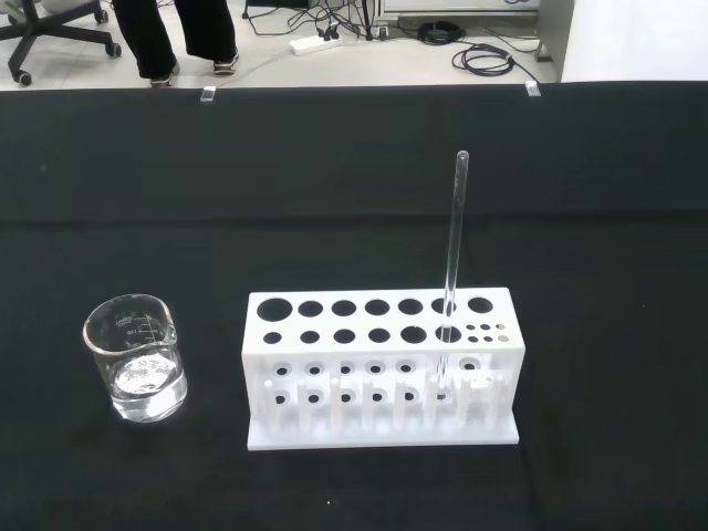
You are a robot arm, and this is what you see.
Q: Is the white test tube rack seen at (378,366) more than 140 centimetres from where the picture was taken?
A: No.
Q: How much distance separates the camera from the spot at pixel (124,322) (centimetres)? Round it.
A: 58 centimetres.
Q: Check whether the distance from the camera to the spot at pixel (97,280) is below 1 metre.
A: Yes.
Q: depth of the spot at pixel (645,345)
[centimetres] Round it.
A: 66 centimetres.
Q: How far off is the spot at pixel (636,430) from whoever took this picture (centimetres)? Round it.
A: 59 centimetres.
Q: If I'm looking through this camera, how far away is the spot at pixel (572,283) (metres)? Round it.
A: 0.73 metres.
